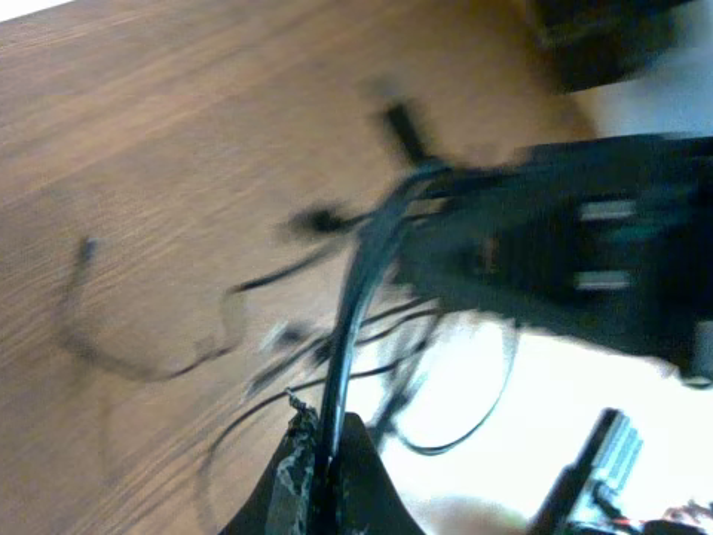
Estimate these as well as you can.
[request] I'm trying to tell which is farther from the camera, the spot at pixel 309,341 or the spot at pixel 560,454.
(A) the spot at pixel 560,454
(B) the spot at pixel 309,341
[reply] A
[request] Depth estimate for the spot at pixel 77,231, please.
(A) 55.7 cm
(B) 78.0 cm
(C) 39.8 cm
[reply] C
[request] Quick one: depth of the spot at pixel 440,455?
(A) 51.3 cm
(B) 30.0 cm
(C) 150.2 cm
(D) 87.8 cm
[reply] A
[request] I'd like the distance from the camera to the spot at pixel 291,229.
(A) 16.8 cm
(B) 28.8 cm
(C) 49.6 cm
[reply] C
[request] What depth would a depth sensor at the camera report for the spot at pixel 184,229?
(A) 177.3 cm
(B) 22.1 cm
(C) 88.5 cm
(D) 44.2 cm
[reply] D
[request] Looking at this photo, what's the depth of the spot at pixel 268,228?
(A) 135.5 cm
(B) 96.1 cm
(C) 68.2 cm
(D) 48.4 cm
[reply] D
